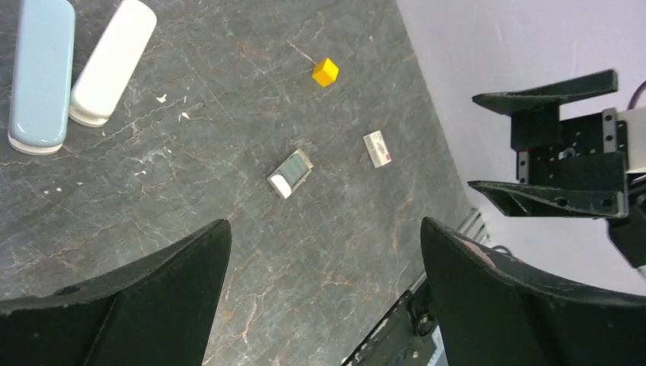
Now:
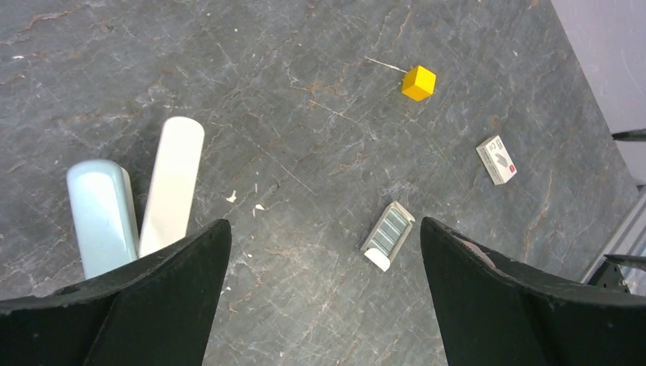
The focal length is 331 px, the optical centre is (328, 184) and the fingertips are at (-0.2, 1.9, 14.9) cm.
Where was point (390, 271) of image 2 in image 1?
[289, 206]
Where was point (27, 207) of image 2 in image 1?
out of view
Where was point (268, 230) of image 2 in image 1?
[190, 136]
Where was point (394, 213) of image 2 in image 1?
[297, 158]
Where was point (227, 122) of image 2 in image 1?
[168, 40]
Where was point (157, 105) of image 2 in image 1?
[107, 1]
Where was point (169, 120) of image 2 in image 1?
[125, 1]
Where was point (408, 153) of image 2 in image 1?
[312, 121]
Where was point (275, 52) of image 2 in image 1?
[218, 8]
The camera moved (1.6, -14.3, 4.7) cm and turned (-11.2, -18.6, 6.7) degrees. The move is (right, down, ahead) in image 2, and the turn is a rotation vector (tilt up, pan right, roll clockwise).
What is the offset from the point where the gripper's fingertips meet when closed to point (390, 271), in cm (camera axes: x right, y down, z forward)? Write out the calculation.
Match in image 1: (289, 206)
Lens distortion: small
With the camera's turn undone = (289, 206) rotated by (11.2, 18.6, -6.7) degrees = (397, 138)
Parallax in y = 138 − 271 = -133 px
Pixels from centre = 138 − 184 = -46 px
Depth = (focal length × move down − pixels from centre × move ahead) / parallax = (331 × (-14.3) − (-46) × 4.7) / (-133) = (-4733.3 − (-216.2)) / (-133) = -4517.1 / (-133) = 34.0 cm
Right of the camera = (x − centre x) × depth / focal length = (390 − 328) × 34.0 / 331 = 6.4 cm
Down from the camera = (y − centre y) × depth / focal length = (271 − 184) × 34.0 / 331 = 8.9 cm
Offset = (right, down, depth) − fingertips = (6.4, 8.9, 34.0) − (-0.2, 1.9, 14.9) = (6.6, 7.0, 19.1) cm
Is that point where the fingertips would close? no
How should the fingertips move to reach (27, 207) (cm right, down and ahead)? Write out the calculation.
Match in image 1: out of view, so can't triangulate
Depth ≈ 22.5 cm
Right of the camera ≈ -20.7 cm
Down from the camera ≈ 1.6 cm
Offset = (right, down, depth) − fingertips = (-20.7, 1.6, 22.5) − (-0.2, 1.9, 14.9) = (-20.5, -0.3, 7.6) cm
Is that point where the fingertips would close? no
